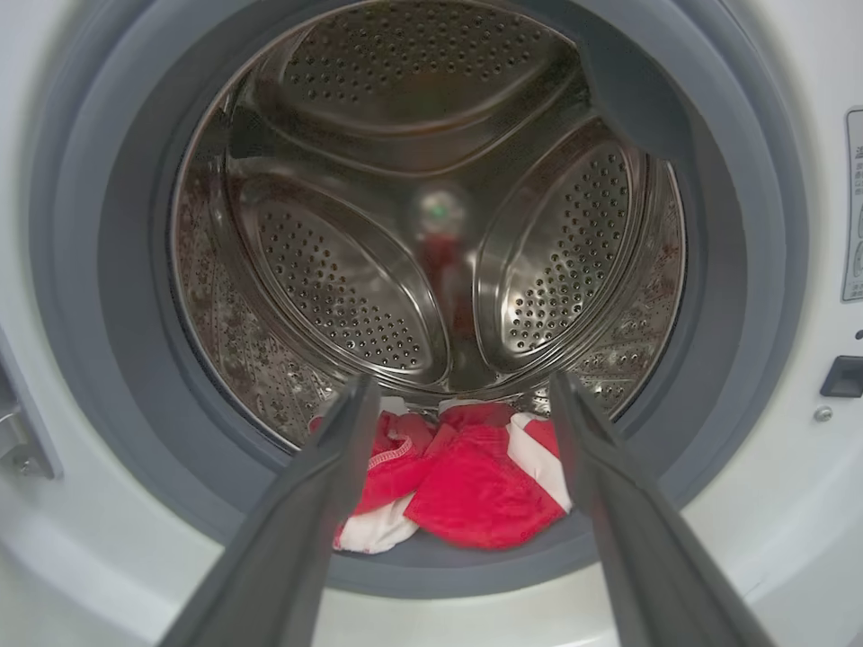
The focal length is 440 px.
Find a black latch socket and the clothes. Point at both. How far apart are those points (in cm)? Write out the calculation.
Black latch socket: at (847, 376), depth ≈ 19.7 cm
Clothes: at (473, 485), depth ≈ 28.1 cm
Difference in the image plane ≈ 19.0 cm
Depth difference = 28.1 - 19.7 = 8.4 cm
Total distance = sqrt(difference in the image plane^2 + depth difference^2) = sqrt(19.0^2 + 8.4^2) = 20.8 cm
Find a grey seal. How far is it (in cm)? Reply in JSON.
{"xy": [129, 404], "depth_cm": 19.2}
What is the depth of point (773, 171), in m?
0.155
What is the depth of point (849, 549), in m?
0.224
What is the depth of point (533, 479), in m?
0.276
